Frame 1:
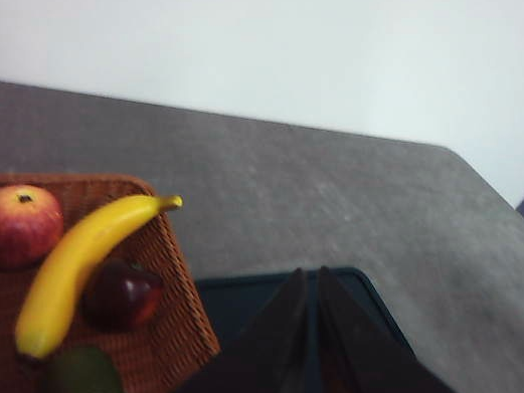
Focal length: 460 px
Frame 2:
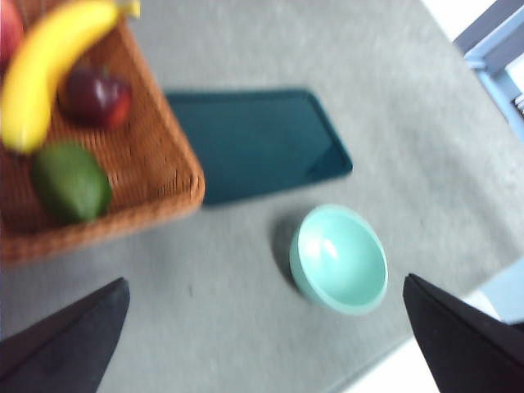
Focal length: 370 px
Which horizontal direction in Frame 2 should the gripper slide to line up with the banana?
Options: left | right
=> left
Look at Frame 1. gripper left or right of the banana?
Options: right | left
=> right
